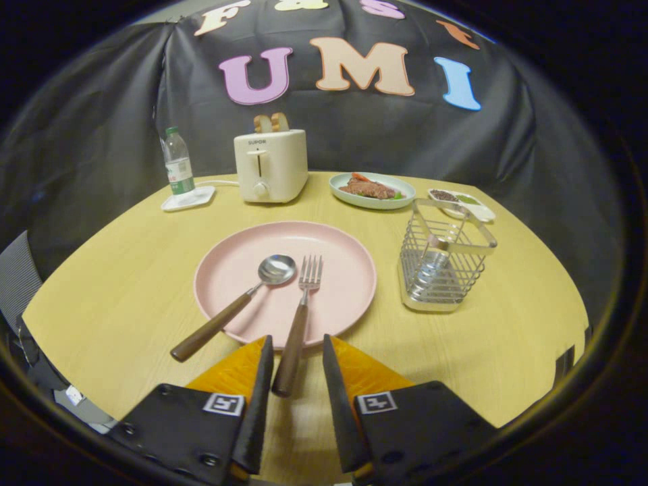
Query: camera to the spot at (431, 281) distance pls
(in centimetres)
Result: 21.7 cm.
Query: Need depth of the spot at (334, 194) from the camera. (in centimetres)
Result: 48.3 cm.
Query: What depth does the camera see the spot at (181, 291) at in centimetres?
Result: 23.5 cm.
Query: Could you check which is nearer to the camera, the spot at (188, 283) or the spot at (427, 117)?
Result: The spot at (188, 283).
